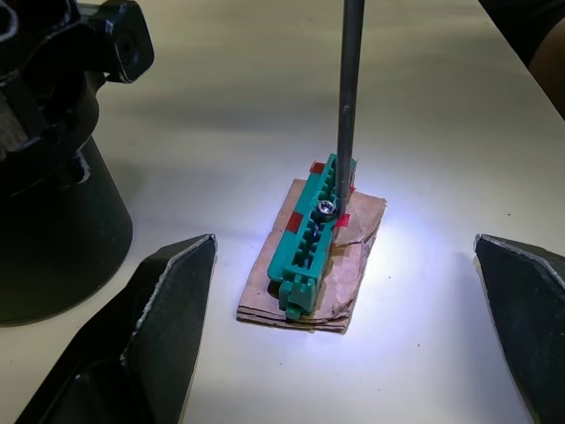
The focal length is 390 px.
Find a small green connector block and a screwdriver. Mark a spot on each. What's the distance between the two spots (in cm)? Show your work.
Small green connector block: at (300, 259), depth ≈ 9.2 cm
Screwdriver: at (350, 21), depth ≈ 6.5 cm
Gap across the image ≈ 4.3 cm
Depth gap = 9.2 - 6.5 = 2.7 cm
Total distance = sqrt(gap across the image^2 + depth gap^2) = sqrt(4.3^2 + 2.7^2) = 5.1 cm
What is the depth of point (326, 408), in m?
0.084
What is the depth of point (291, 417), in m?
0.083
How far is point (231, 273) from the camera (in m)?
0.107
